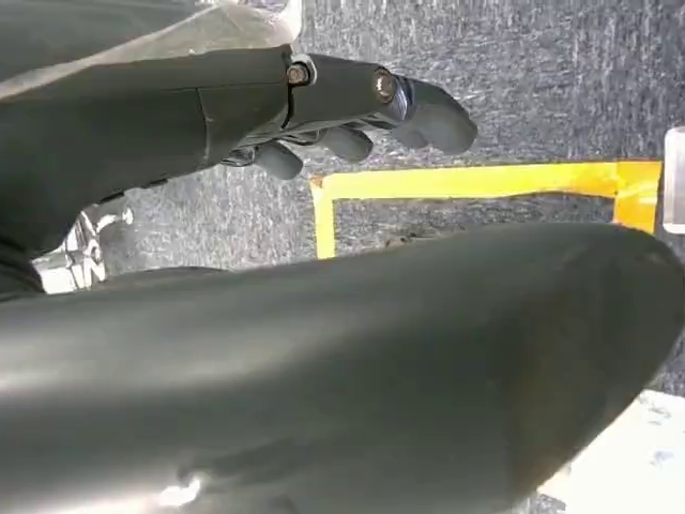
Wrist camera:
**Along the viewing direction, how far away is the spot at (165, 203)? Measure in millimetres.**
1230 mm

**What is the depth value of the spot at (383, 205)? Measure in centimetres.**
78.4 cm

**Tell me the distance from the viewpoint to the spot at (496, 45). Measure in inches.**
24.3 in

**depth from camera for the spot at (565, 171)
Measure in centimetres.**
59.0 cm

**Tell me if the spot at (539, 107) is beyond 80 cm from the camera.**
no

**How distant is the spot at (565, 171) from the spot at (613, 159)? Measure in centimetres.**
5.7 cm

